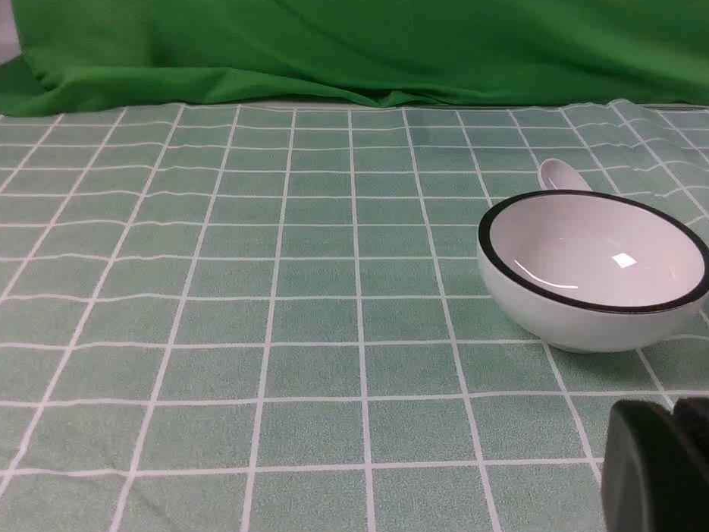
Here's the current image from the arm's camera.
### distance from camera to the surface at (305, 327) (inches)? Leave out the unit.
14.2

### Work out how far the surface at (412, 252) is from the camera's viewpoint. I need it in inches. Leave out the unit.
16.6

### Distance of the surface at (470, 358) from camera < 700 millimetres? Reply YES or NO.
YES

